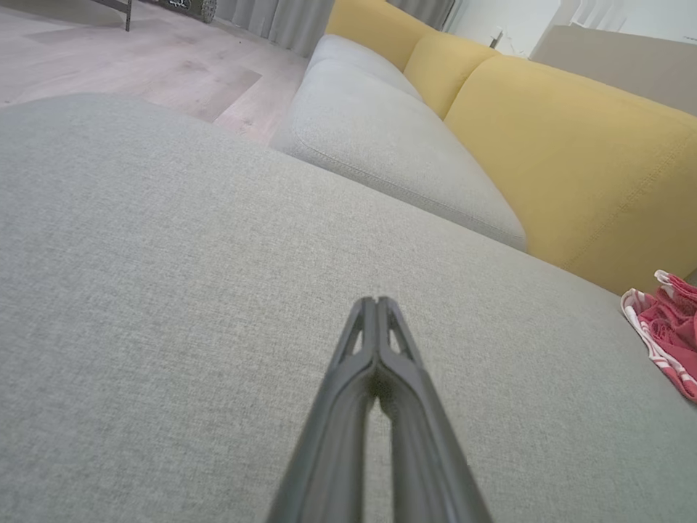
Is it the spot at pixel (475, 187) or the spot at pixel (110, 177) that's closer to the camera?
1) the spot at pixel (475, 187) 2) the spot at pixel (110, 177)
2
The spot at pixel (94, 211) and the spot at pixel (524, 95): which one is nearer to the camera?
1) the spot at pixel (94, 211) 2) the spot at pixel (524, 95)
1
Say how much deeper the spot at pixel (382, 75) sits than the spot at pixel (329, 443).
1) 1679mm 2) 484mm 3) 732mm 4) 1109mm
1
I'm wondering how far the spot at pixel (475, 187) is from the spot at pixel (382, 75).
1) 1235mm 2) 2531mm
1
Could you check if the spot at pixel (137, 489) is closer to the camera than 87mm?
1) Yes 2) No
2
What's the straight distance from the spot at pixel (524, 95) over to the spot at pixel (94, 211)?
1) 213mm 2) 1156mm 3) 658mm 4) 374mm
2
